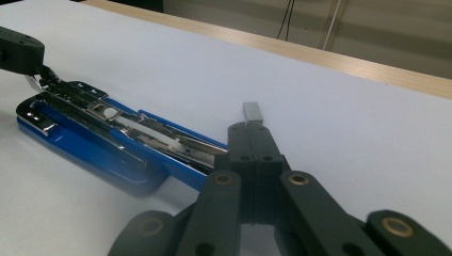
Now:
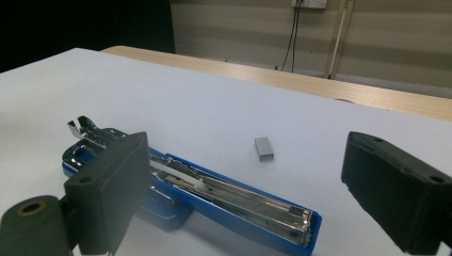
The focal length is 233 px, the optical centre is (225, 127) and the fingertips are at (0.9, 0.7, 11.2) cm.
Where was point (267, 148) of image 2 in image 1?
[256, 114]
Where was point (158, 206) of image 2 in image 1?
[128, 169]
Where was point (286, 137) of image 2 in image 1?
[277, 103]
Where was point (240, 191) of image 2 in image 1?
[222, 153]
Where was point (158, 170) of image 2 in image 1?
[128, 127]
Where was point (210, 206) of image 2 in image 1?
[186, 169]
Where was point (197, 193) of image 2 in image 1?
[172, 154]
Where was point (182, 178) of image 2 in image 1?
[156, 137]
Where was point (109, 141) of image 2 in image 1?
[75, 95]
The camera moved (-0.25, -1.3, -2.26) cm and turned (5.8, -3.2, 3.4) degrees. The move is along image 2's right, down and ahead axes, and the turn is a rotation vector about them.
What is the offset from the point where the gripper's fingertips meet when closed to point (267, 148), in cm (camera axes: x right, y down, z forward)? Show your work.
Same point in image 1: (256, 114)
Lens distortion: small
With the camera's turn undone = (256, 114) rotated by (-5.8, 3.2, -3.4) degrees = (269, 135)
Parallax in y = 135 - 148 = -13 px
Pixels from centre = 135 - 127 = 8 px
Depth = (focal length * move down - pixels from centre * move ahead) / parallax = (233 * (-1.3) - 8 * (-2.26)) / (-13) = (-302.9 - (-18.08)) / (-13) = -284.82 / (-13) = 21.9 cm
Right of the camera = (x - centre x) * depth / focal length = (267 - 225) * 21.9 / 233 = 3.9 cm
Down from the camera = (y - centre y) * depth / focal length = (148 - 127) * 21.9 / 233 = 2.0 cm
Offset = (right, down, depth) - fingertips = (3.9, 2.0, 21.9) - (0.9, 0.7, 11.2) = (3.0, 1.3, 10.7) cm
Between the fingers? no
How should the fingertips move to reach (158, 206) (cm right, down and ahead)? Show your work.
Same point in image 1: (128, 169)
Lens distortion: small
With the camera's turn undone = (128, 169) rotated by (-5.8, 3.2, -3.4) degrees = (144, 198)
Parallax in x = 144 - 158 = -14 px
Pixels from centre = 144 - 225 = -81 px
Depth = (focal length * move right - pixels from centre * move ahead) / parallax = (233 * (-0.25) - (-81) * (-2.26)) / (-14) = (-58.25 - 183.06) / (-14) = -241.31 / (-14) = 17.2 cm
Right of the camera = (x - centre x) * depth / focal length = (158 - 225) * 17.2 / 233 = -4.9 cm
Down from the camera = (y - centre y) * depth / focal length = (206 - 127) * 17.2 / 233 = 5.8 cm
Offset = (right, down, depth) - fingertips = (-4.9, 5.8, 17.2) - (0.9, 0.7, 11.2) = (-5.8, 5.1, 6.0) cm
Between the fingers? no
